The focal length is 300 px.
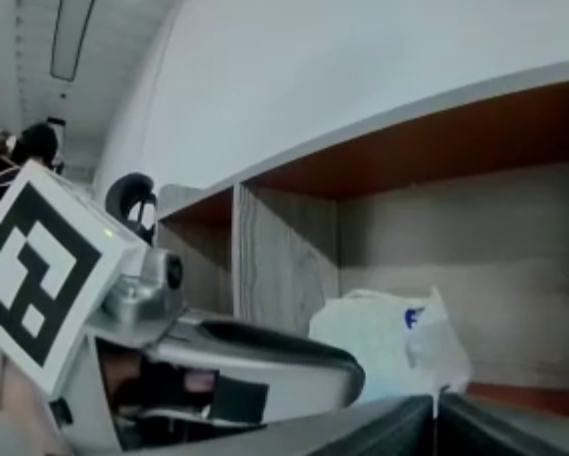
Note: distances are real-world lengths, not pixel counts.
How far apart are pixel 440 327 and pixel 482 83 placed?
164 mm

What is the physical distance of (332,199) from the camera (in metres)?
0.377

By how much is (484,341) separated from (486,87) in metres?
0.218

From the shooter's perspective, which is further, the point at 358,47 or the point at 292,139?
the point at 292,139

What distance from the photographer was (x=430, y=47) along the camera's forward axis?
299 mm

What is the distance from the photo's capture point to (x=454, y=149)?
0.623ft

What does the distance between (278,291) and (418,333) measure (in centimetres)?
16.6

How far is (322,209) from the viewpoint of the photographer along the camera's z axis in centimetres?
37.0

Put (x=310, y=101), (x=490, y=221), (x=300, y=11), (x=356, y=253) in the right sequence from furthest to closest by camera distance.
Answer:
(x=300, y=11) > (x=310, y=101) > (x=356, y=253) > (x=490, y=221)

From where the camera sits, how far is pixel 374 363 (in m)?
0.223

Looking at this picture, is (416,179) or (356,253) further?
(356,253)

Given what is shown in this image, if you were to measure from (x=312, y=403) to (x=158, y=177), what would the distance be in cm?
115.3

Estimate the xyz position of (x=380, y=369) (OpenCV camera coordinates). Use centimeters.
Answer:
(6.8, 11.1, 21.7)

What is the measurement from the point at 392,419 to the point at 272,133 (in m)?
0.516

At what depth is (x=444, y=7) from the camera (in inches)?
11.36

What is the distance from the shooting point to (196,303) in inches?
22.80

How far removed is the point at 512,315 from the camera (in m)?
0.200

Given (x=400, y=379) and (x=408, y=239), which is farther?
(x=408, y=239)

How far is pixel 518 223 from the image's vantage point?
20.4 cm

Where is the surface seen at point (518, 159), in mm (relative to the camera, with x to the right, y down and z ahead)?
(177, -60, 187)

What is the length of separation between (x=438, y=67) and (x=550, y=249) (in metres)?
0.234

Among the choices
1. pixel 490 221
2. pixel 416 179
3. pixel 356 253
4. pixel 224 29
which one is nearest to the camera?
pixel 490 221

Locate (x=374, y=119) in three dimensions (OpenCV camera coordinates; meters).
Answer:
(0.052, -0.070, 0.182)
